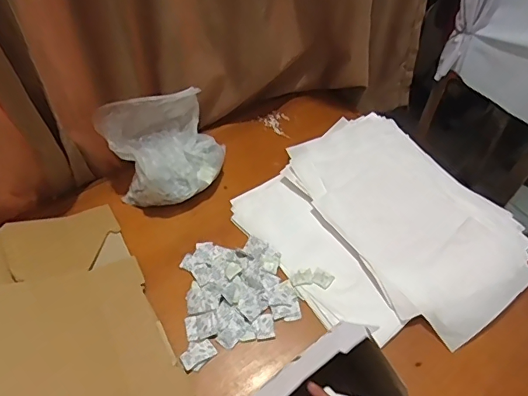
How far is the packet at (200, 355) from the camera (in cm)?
70.9
